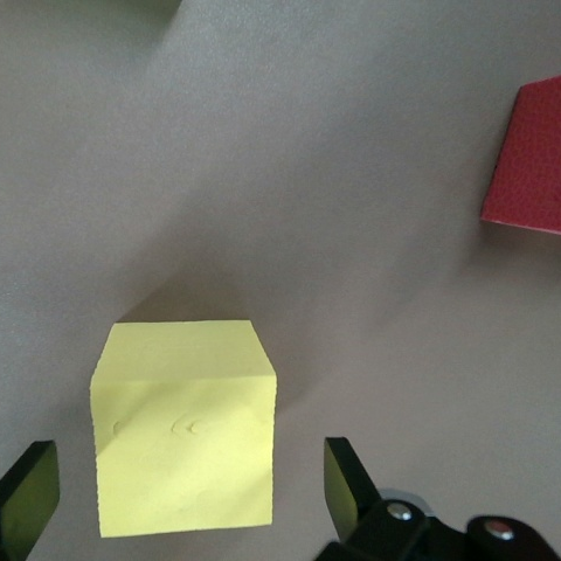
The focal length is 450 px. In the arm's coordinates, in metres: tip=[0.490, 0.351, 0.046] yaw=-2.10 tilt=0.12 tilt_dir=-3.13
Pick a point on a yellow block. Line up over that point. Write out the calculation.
Yellow block: pixel (184, 427)
Spot straight below the gripper: (191, 447)
Gap right in the image ≈ -0.003 m
Gap up in the image ≈ 0.015 m
Image right, in the arm's axes = (cos(yaw), sin(yaw)) = (cos(-2.10), sin(-2.10)) = (-0.505, -0.863)
Image up, in the arm's axes = (-sin(yaw), cos(yaw)) = (0.863, -0.505)
Move = gap right × image right + gap up × image up = -0.003 × (-0.505, -0.863) + 0.015 × (0.863, -0.505) = (0.014, -0.005) m
New position = tip + move = (0.490, 0.351) + (0.014, -0.005) = (0.504, 0.346) m
Distance to move = √(0.014² + (-0.005)²) = 0.015 m
Lined up already (within 0.02 m)? 0.015 < 0.02, so yes
